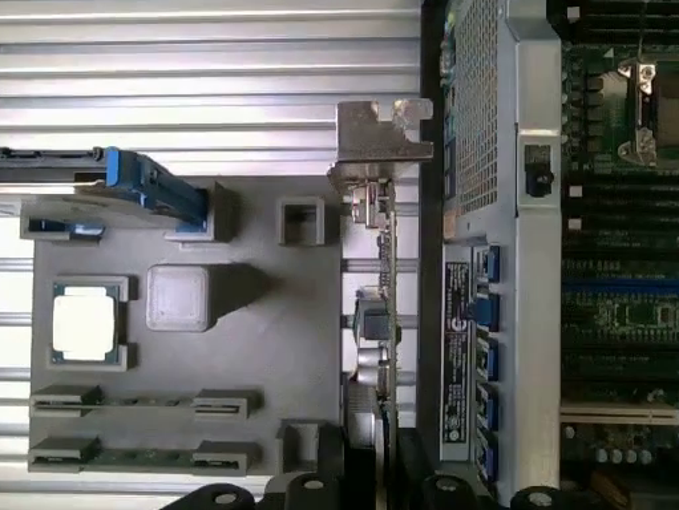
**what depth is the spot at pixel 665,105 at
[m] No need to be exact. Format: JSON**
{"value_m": 0.34}

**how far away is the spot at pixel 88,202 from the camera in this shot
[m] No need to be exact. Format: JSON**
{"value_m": 0.25}

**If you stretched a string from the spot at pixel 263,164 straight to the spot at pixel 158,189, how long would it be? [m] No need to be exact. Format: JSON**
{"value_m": 0.13}

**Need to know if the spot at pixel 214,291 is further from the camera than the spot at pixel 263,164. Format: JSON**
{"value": false}

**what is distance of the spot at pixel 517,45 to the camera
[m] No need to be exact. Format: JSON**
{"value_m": 0.20}

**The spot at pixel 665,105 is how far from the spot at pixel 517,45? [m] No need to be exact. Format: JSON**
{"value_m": 0.21}

